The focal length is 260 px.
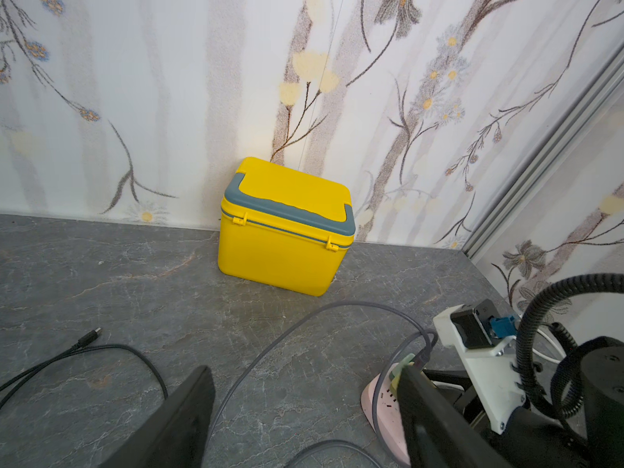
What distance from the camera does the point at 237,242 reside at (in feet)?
1.343

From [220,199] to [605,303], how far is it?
838mm

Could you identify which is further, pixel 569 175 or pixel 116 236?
pixel 569 175

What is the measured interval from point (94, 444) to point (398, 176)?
2.140ft

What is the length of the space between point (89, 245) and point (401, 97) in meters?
0.610

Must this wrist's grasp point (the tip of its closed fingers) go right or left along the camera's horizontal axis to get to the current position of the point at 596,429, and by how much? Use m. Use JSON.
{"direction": "right", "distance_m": 0.177}

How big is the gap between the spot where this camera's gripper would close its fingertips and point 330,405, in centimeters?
31.1

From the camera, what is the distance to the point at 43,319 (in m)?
0.314

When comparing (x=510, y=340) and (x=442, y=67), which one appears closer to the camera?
(x=510, y=340)

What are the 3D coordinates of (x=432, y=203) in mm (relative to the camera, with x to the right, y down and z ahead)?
(321, -77, 712)

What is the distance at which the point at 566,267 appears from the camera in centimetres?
64.3

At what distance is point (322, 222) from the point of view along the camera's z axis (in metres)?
0.394

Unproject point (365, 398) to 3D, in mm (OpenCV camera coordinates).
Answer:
(73, 210, 363)

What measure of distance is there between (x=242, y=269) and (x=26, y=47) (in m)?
0.400

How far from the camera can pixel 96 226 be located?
1.440 feet

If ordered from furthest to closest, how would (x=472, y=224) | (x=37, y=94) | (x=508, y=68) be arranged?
(x=472, y=224) → (x=508, y=68) → (x=37, y=94)

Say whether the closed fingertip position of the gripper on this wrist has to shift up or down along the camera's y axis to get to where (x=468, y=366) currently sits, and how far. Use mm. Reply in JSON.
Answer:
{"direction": "down", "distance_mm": 60}

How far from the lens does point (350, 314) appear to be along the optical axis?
1.582 feet

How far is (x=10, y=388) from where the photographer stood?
0.261m

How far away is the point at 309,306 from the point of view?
1.524 feet

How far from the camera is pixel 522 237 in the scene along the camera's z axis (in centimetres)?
73.3

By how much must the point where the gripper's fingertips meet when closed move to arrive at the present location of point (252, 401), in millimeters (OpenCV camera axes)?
(-72, 147, 232)

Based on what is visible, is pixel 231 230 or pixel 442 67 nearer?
pixel 231 230

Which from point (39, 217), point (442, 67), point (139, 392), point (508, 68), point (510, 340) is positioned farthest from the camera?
point (508, 68)

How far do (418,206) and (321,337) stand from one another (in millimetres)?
444

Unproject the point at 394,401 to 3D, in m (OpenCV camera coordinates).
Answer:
(0.110, 0.211, 0.359)

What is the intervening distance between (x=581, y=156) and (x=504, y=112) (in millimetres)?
213
